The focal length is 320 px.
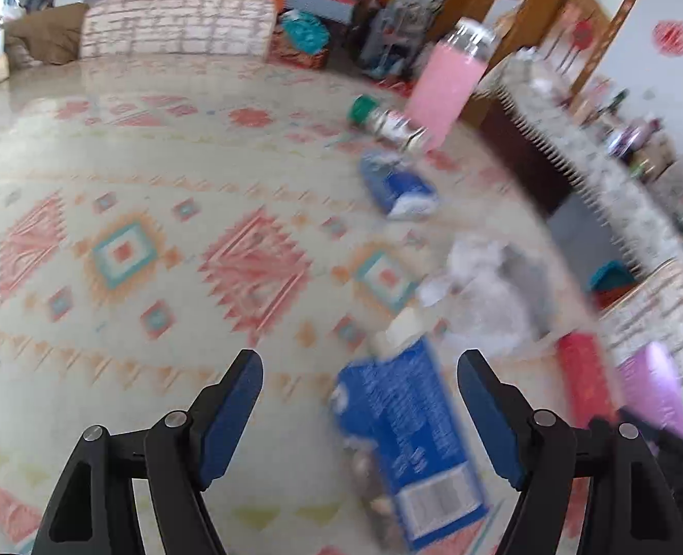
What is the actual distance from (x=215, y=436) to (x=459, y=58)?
1.316 ft

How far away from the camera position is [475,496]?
110 millimetres

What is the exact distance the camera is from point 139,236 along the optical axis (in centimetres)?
18.2

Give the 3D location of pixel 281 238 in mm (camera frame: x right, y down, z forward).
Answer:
(-42, -27, 220)

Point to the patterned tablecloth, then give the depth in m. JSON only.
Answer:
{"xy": [131, 216], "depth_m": 0.188}

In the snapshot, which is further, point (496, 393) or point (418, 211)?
point (418, 211)

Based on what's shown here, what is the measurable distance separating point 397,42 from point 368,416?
402.0 centimetres

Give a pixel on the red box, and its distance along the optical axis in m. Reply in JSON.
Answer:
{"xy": [582, 381], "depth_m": 0.203}

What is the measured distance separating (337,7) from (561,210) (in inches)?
91.95

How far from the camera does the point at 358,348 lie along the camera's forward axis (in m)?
0.186

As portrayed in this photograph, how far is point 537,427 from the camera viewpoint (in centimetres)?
6.3

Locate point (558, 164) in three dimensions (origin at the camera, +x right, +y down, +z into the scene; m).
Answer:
(0.859, -0.450, 0.979)

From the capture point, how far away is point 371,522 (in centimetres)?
12.4

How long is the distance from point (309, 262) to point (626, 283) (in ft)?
4.776

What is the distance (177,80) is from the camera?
1.100 feet

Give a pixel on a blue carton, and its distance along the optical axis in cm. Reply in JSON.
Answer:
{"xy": [406, 446], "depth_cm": 12.1}

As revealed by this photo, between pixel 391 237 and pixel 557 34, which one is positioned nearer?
pixel 391 237

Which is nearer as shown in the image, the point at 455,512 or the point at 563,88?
the point at 455,512

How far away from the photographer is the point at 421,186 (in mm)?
275

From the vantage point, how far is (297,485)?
128 millimetres
